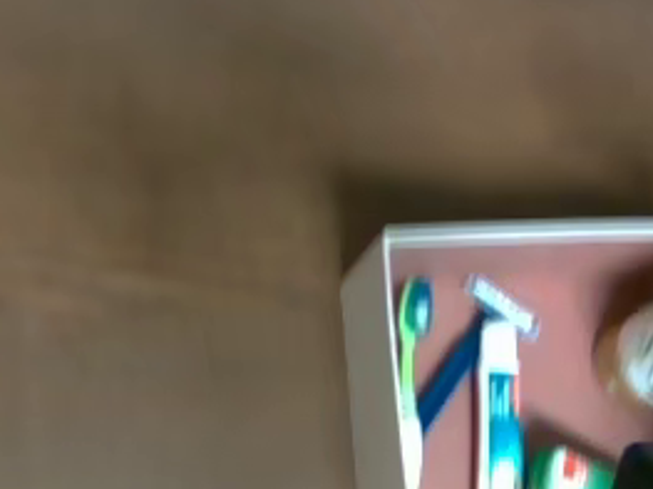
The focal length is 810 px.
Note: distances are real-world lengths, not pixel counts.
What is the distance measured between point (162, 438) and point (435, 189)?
0.203 metres

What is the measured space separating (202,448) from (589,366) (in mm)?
208

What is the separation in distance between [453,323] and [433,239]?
0.311 ft

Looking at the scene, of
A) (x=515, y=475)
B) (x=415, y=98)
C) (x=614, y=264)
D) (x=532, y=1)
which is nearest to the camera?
(x=515, y=475)

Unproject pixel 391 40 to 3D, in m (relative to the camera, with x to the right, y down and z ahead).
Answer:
(0.037, -0.123, 0.491)

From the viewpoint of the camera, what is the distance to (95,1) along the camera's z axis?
1.515ft

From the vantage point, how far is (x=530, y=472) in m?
0.415

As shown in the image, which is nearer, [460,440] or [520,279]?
[460,440]

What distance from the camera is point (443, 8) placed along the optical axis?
0.505 meters

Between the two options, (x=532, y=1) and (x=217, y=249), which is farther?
(x=532, y=1)

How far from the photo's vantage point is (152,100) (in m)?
0.451

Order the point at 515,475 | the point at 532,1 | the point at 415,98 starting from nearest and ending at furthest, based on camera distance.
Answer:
the point at 515,475 → the point at 415,98 → the point at 532,1

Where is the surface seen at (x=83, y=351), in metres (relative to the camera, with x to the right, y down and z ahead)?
(-0.125, 0.055, 0.403)

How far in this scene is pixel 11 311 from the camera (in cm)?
40.1

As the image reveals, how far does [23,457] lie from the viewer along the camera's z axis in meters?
0.382

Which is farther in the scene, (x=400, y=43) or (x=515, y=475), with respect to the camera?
(x=400, y=43)

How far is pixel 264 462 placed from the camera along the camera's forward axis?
406mm

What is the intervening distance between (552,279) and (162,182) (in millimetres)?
218

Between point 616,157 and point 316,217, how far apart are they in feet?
0.600

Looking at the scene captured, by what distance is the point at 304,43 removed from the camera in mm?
480

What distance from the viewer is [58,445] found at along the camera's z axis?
1.272 ft

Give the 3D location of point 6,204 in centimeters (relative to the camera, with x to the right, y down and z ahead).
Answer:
(-17.4, -2.1, 41.6)

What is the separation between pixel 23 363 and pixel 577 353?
0.950 feet
